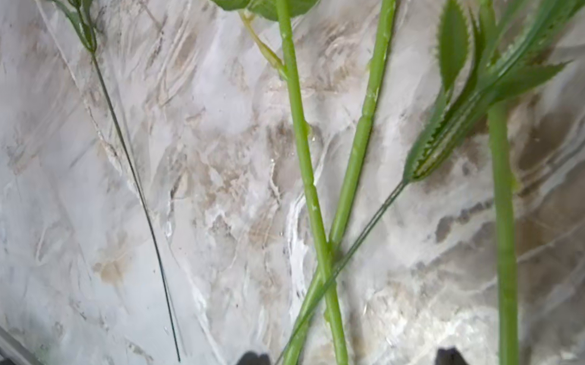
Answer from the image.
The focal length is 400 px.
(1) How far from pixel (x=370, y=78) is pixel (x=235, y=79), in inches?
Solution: 3.3 in
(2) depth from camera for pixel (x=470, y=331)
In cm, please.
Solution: 13.3 cm
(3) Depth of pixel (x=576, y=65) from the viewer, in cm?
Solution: 10.4 cm
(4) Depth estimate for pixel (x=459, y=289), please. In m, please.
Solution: 0.134 m
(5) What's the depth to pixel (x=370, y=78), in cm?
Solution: 14.8 cm
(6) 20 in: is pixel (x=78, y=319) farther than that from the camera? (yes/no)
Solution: No
